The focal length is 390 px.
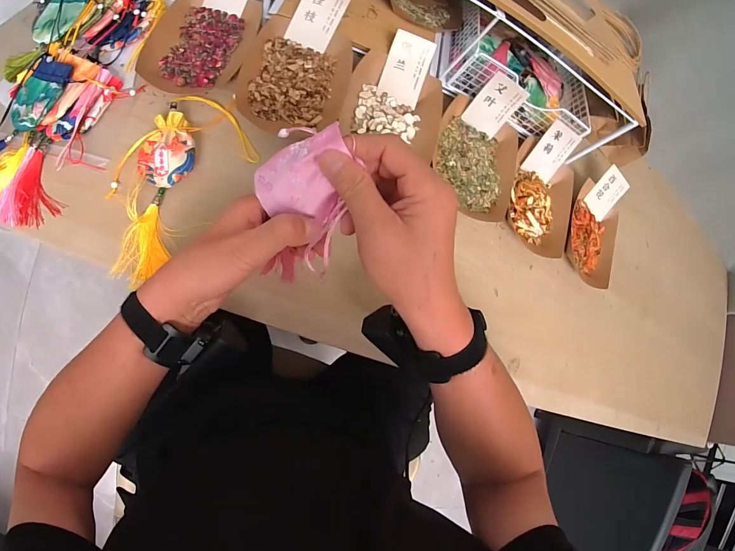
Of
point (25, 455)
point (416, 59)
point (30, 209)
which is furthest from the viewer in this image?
point (416, 59)

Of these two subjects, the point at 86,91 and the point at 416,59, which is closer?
the point at 86,91

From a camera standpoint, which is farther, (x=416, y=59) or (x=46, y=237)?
(x=416, y=59)

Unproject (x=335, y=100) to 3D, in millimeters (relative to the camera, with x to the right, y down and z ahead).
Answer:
(-31, -206, 424)

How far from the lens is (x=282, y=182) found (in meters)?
0.27

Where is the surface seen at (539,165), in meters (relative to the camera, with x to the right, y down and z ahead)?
(0.264, -0.164, 0.534)

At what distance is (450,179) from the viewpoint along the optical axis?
46.7 centimetres

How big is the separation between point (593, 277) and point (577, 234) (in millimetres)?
73

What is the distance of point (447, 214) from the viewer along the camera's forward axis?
0.25 m

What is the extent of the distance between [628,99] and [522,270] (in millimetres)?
288

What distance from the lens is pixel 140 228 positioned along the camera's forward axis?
0.35m

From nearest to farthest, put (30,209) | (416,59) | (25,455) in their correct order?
(25,455), (30,209), (416,59)

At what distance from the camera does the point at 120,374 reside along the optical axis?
25.0 centimetres

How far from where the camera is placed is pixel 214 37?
1.275ft

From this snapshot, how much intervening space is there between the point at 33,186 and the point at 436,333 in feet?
1.42

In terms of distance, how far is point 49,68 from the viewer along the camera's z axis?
282 mm

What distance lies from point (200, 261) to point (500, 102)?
43.0cm

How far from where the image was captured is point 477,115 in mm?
493

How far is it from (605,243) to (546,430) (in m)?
0.91

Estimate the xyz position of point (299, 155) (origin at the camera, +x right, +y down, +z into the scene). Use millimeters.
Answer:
(-47, -86, 265)

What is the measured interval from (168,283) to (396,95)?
1.210ft

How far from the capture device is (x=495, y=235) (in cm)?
51.0
